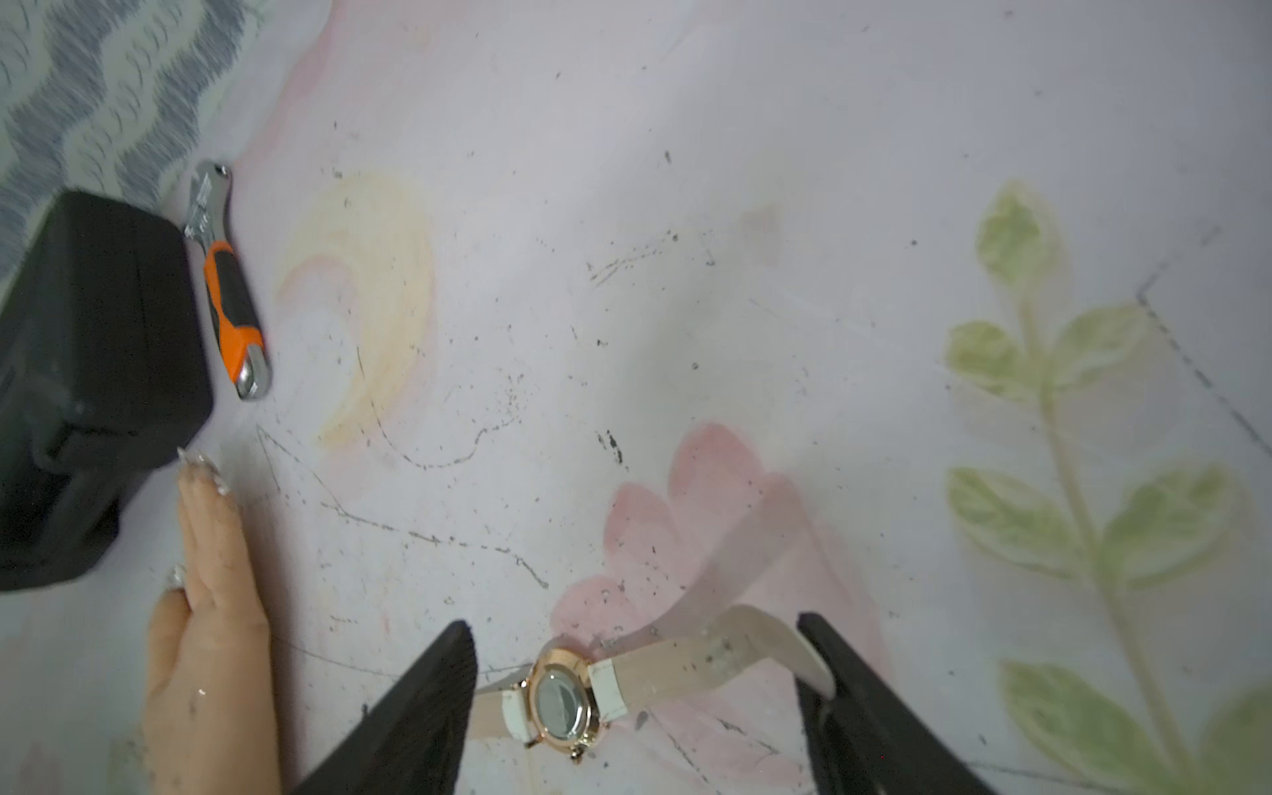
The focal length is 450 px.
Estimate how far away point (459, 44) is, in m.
0.235
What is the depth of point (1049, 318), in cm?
11.5
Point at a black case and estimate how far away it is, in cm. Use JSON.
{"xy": [103, 366], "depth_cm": 26.9}
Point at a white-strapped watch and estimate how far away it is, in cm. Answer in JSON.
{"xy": [558, 707], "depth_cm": 16.5}
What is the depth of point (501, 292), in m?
0.202
